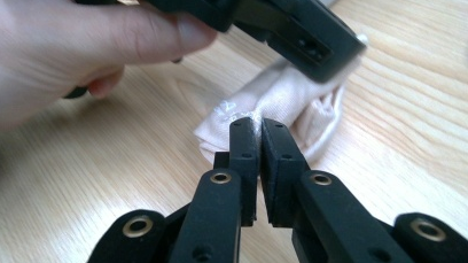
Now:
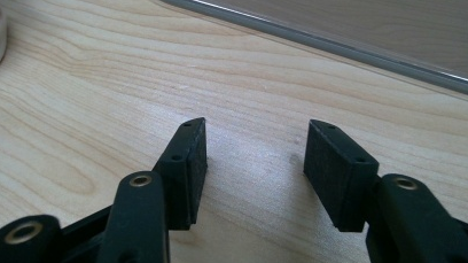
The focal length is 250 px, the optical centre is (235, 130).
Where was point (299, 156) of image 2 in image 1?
out of view
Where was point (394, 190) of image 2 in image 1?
on the gripper
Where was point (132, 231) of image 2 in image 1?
on the gripper
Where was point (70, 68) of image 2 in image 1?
[426, 165]
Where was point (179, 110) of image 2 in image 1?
out of view
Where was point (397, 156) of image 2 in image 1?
out of view
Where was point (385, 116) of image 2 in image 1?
out of view
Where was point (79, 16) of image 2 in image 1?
[409, 94]
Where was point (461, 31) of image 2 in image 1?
out of view
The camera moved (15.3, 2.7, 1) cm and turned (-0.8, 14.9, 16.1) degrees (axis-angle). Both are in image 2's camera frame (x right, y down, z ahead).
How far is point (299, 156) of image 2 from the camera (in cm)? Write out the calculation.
Match in image 1: out of view, so can't triangulate
Depth ≈ 11.1 cm
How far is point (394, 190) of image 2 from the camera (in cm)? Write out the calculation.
Match in image 1: it moves with the camera, so can't triangulate
Depth ≈ 6.2 cm
